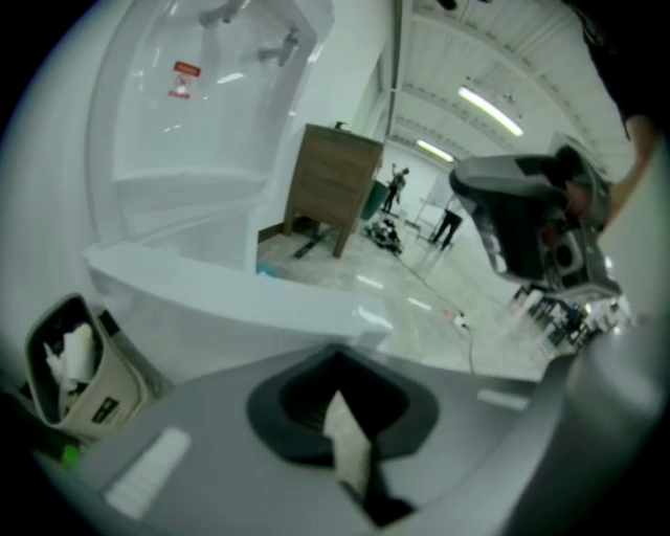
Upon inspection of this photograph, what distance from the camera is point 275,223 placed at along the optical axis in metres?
0.970

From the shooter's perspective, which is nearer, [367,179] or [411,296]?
[367,179]

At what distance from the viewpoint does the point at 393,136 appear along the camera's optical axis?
4.163 m

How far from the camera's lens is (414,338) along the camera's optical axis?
679 millimetres

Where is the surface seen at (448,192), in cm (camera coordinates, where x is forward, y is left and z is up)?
(275.5, -237.4, 162.6)

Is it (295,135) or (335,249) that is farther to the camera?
(335,249)

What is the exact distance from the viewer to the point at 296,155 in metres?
0.814

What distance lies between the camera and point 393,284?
3.458ft

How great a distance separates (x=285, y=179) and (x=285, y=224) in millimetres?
309

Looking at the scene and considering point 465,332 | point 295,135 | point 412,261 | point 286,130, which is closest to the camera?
point 286,130

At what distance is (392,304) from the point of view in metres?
0.855

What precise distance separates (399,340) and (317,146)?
3.650 ft

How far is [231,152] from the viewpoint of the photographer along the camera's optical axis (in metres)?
0.180

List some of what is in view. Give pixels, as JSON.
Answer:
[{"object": "bin", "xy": [74, 365]}, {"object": "door", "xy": [230, 303]}]

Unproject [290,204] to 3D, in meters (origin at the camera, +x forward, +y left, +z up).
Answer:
(0.977, 0.304, 0.421)

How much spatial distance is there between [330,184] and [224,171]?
782mm

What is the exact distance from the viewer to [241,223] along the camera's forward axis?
291 millimetres

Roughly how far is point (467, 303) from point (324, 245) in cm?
148.1
